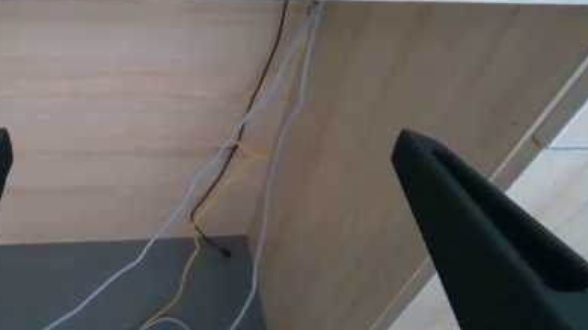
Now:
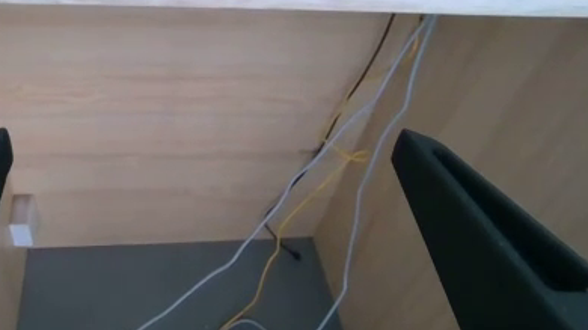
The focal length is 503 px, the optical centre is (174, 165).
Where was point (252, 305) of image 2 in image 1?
[176, 302]
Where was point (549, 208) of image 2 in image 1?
[399, 202]
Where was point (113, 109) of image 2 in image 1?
[16, 105]
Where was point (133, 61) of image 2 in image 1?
[26, 57]
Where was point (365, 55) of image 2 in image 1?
[263, 50]
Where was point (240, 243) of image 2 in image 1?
[171, 241]
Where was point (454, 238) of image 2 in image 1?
on the gripper
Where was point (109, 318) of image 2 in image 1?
[30, 314]
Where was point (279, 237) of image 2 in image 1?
[211, 235]
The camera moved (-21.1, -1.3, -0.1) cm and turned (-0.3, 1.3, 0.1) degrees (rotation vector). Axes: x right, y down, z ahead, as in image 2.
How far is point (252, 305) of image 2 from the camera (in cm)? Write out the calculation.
Match in image 1: (176, 302)
Lens distortion: small
Corrected for the turn = (176, 302) rotated by (0.3, -1.3, -0.1) degrees = (165, 299)
Shift in x = 165 - 252 = -87 px
Pixels from centre = 165 - 174 = -9 px
Depth = (focal length * move right - pixels from centre * move ahead) / shift = (503 * (-21.1) - (-9) * (-0.1)) / (-87) = (-10613.3 - 0.9) / (-87) = -10614.2 / (-87) = 122.0 cm
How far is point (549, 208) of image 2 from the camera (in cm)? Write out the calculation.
Match in image 1: (399, 202)
Lens distortion: small
Corrected for the turn = (399, 202) rotated by (0.3, -1.3, -0.1) degrees = (385, 199)
Shift in x = 385 - 549 = -164 px
Pixels from centre = 385 - 174 = 211 px
Depth = (focal length * move right - pixels from centre * move ahead) / shift = (503 * (-21.1) - 211 * (-0.1)) / (-164) = (-10613.3 - (-21.1)) / (-164) = -10592.2 / (-164) = 64.6 cm
